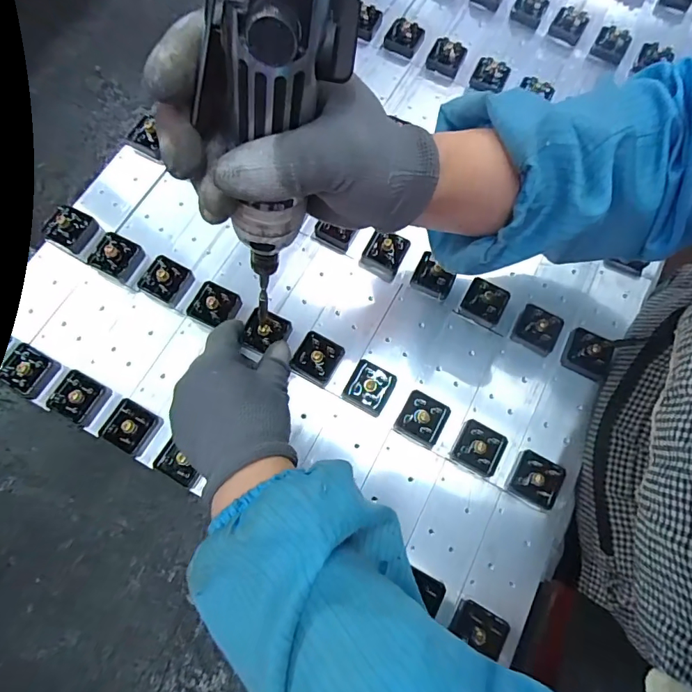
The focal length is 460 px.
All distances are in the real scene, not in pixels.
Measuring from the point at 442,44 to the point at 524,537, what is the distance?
0.492 m

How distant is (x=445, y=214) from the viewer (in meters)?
0.269

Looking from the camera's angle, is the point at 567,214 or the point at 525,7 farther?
the point at 525,7

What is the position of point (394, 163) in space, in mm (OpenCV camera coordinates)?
(23, -87, 218)

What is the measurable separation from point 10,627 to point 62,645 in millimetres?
42

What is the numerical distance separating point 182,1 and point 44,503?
578 mm

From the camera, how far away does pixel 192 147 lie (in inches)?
7.80

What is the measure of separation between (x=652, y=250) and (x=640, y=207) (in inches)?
1.83

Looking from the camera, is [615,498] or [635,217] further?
[615,498]

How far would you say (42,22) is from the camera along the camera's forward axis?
1.723 feet

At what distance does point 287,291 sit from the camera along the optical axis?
1.351 feet

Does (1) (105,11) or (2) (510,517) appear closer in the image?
(2) (510,517)

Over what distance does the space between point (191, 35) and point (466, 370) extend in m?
0.308

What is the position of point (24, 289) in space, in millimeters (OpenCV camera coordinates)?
(-288, -50, 409)

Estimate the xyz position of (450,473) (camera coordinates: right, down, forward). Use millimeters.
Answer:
(84, 102, 369)

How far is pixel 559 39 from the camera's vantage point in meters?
0.521

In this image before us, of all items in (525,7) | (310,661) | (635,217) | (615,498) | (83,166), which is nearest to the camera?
(310,661)

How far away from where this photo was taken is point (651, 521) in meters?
0.219

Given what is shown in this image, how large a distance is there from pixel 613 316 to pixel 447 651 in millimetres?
326

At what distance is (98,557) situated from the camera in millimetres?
364

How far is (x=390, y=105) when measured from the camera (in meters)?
0.491

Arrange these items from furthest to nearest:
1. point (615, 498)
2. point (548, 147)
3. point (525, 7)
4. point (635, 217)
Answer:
1. point (525, 7)
2. point (615, 498)
3. point (635, 217)
4. point (548, 147)

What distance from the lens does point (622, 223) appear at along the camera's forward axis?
0.285 metres
